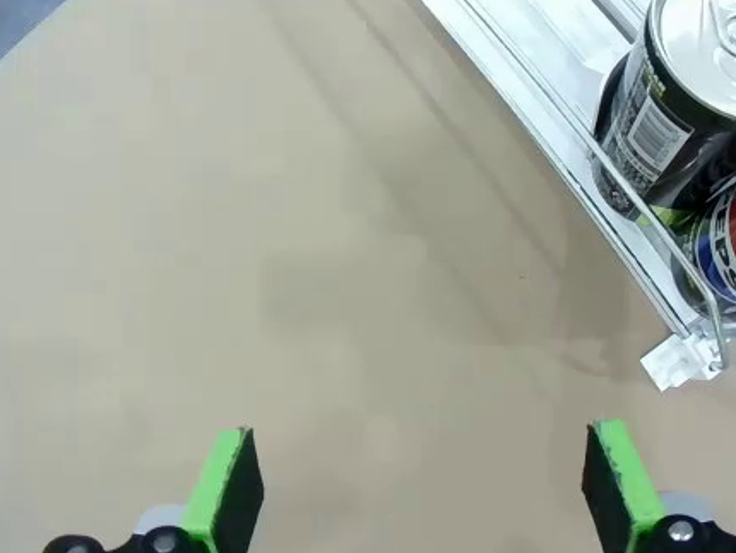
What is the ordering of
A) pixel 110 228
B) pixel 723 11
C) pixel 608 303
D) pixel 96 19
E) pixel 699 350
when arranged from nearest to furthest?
pixel 723 11, pixel 699 350, pixel 608 303, pixel 110 228, pixel 96 19

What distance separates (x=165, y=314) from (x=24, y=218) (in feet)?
0.376

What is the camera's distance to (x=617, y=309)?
0.248 metres

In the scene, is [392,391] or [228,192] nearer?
[392,391]

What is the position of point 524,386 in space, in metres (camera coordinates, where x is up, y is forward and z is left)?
(-0.047, 0.252, -0.066)

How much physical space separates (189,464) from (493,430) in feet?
0.471

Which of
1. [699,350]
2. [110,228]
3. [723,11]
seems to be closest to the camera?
[723,11]

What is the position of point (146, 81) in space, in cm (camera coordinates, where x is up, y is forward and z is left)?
(10.4, 31.1, 12.3)

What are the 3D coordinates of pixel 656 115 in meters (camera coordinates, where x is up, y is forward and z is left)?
(0.045, 0.155, -0.080)

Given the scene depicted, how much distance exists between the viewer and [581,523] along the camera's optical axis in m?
0.240

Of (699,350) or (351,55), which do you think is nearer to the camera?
(699,350)

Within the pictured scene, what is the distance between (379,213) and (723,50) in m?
0.169

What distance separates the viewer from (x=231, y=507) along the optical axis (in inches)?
4.82

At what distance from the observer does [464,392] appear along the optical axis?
0.257 metres

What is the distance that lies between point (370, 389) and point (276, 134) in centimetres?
12.8

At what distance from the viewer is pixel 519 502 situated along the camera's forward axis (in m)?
0.246

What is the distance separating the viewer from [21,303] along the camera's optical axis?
12.21 inches

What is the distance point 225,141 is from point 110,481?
0.182 m

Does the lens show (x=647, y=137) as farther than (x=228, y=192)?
No

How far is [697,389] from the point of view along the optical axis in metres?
0.236

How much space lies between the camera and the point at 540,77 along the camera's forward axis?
0.258 m

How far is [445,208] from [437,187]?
0.010m

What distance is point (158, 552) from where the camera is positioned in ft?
0.319
